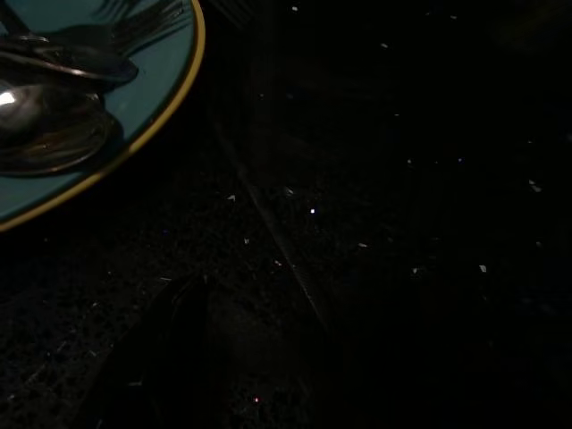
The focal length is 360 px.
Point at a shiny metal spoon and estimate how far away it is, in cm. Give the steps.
Location: (54, 127)
Edge pixels: (57, 87), (57, 171)
Span in pixels = 171 - 87 = 84 px
Real span ≈ 2.9 cm
Distance = focal length · real span / span in pixels = 360 · 2.9 / 84 = 12.4 cm
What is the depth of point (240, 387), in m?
0.10
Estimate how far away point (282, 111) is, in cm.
16.5
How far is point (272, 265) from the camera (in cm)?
12.7
